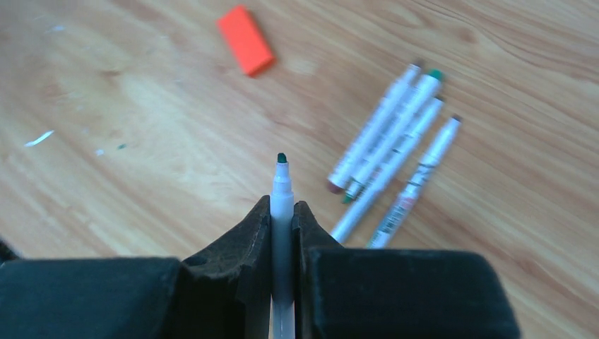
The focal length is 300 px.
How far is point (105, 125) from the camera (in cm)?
27.4
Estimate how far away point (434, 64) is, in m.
0.212
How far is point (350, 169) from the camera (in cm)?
21.6
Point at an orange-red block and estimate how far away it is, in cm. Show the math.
Position in the image: (238, 26)
Endpoints: (231, 49), (260, 33)
Apparent size = sqrt((260 - 231)**2 + (49 - 33)**2) = 33 px
Physical size ~ 2.5 cm
Depth = focal length * physical size / apparent size = 300 * 2.5 / 33 = 22.7 cm
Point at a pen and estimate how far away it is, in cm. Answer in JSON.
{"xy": [406, 199], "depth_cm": 20.9}
